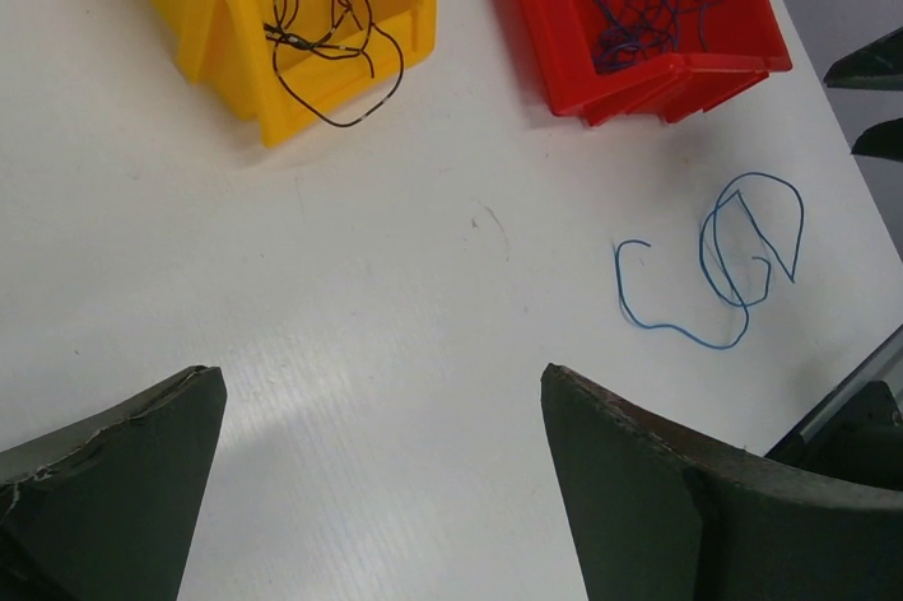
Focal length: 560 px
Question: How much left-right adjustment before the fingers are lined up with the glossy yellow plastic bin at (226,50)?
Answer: Close to 0.068 m left.

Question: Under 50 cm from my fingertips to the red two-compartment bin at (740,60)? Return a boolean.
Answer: true

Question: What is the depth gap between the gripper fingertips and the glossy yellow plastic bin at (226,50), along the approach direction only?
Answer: Approximately 0.156 m.

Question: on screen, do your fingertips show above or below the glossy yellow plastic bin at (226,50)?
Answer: The fingertips appear below the glossy yellow plastic bin at (226,50) in the frame.

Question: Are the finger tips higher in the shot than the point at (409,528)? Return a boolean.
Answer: True.

